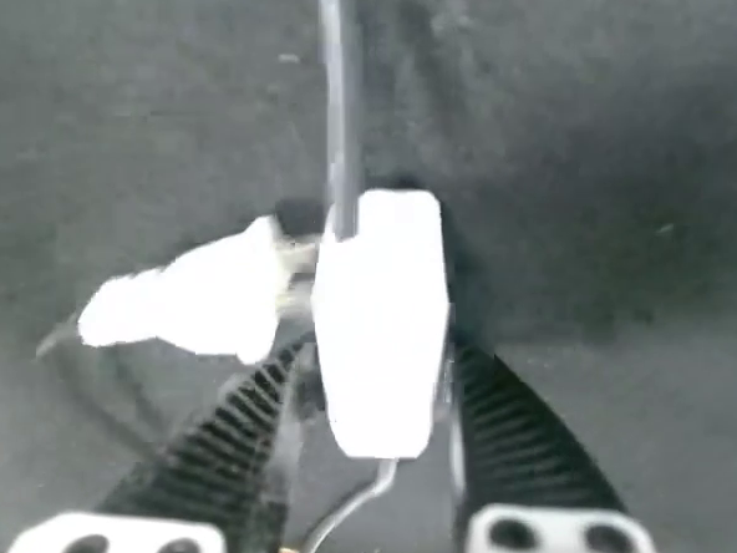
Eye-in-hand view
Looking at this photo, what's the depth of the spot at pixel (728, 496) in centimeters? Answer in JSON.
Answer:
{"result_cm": 16.1}
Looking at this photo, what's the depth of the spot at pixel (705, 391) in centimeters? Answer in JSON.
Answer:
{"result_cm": 13.3}
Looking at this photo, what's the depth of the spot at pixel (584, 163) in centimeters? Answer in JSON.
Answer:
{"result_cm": 9.8}
